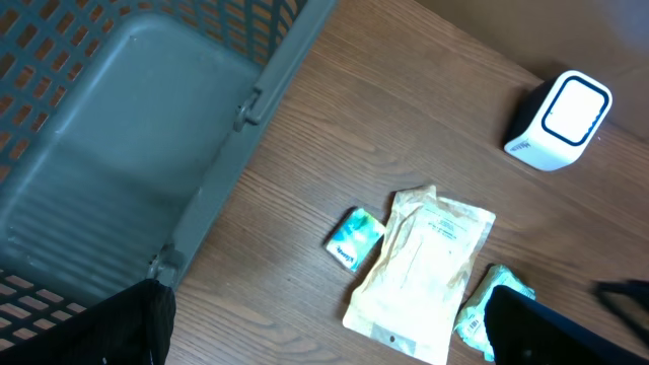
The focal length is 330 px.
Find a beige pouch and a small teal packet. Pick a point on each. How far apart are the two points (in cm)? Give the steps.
Beige pouch: pixel (407, 298), depth ≈ 43.6 cm
Small teal packet: pixel (359, 232), depth ≈ 44.0 cm
Gap in the image plane ≈ 10.8 cm
Depth gap = 44.0 - 43.6 = 0.4 cm
Distance = sqrt(gap in the image plane^2 + depth gap^2) = sqrt(10.8^2 + 0.4^2) = 10.8 cm
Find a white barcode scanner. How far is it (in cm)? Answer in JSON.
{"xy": [566, 105], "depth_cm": 45.8}
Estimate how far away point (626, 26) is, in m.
0.416
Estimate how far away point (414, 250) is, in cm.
44.1
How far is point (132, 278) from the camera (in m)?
0.398
